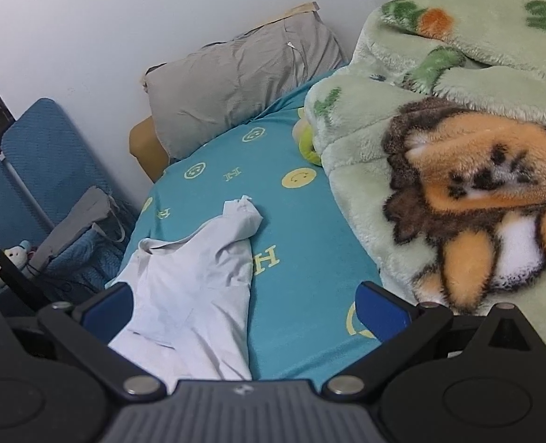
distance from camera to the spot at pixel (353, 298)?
Approximately 38.8 centimetres.
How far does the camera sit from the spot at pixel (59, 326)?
The camera is 7.3 centimetres from the spot at pixel (59, 326).
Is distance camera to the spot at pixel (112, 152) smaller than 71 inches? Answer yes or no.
yes
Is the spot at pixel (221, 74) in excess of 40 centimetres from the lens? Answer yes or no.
yes
